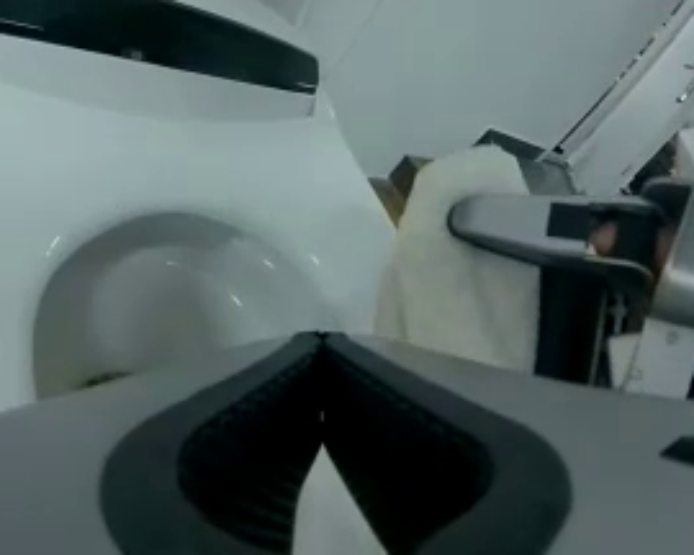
### Straight-line distance, pixel (327, 253) to pixel (556, 178) in mm?
2440 mm

### Straight-line distance, pixel (32, 209) to pixel (302, 170) in mm?
208 mm

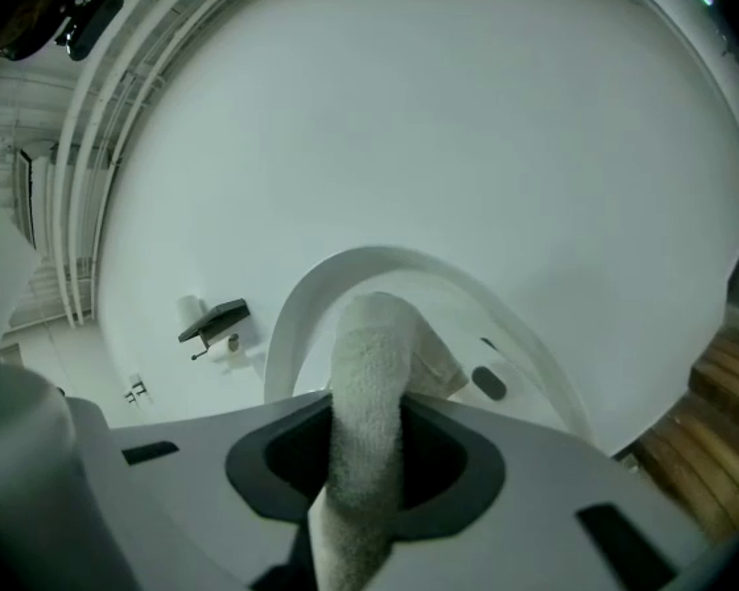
### Straight-line distance, pixel (384, 325) to pixel (412, 141) in mm?
393 mm

### Straight-line distance, pixel (467, 201) to pixel (287, 325) in mm?
367 mm

